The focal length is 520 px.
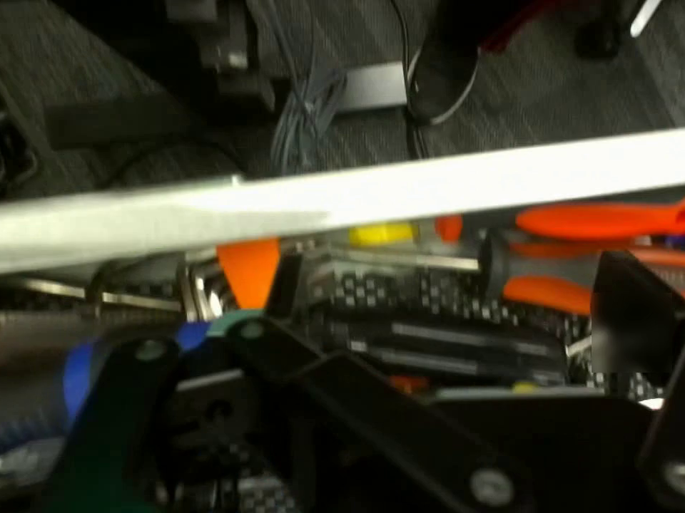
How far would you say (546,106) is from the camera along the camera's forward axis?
103.1cm

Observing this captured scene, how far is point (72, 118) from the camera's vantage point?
3.351 ft

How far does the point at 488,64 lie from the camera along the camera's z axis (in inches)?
40.46

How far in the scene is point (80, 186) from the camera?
107.4 centimetres

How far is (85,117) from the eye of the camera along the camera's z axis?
40.16 inches

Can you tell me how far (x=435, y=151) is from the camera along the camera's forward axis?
1.045m

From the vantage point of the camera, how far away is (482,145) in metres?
1.041

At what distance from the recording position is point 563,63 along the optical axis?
3.358 feet

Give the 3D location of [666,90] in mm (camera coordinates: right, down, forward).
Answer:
(656, -338, 1022)

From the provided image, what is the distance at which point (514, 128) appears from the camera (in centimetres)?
103.6
